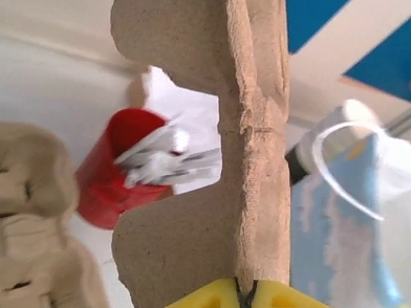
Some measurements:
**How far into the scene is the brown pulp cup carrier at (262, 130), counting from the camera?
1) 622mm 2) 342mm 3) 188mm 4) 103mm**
4)

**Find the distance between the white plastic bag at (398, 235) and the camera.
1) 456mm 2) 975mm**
1)

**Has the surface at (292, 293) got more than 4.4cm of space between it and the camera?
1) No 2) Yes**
2)

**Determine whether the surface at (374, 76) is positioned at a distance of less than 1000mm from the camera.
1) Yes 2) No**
1)

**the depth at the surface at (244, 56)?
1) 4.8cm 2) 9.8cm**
2)

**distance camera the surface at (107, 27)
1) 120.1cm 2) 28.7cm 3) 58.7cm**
3)

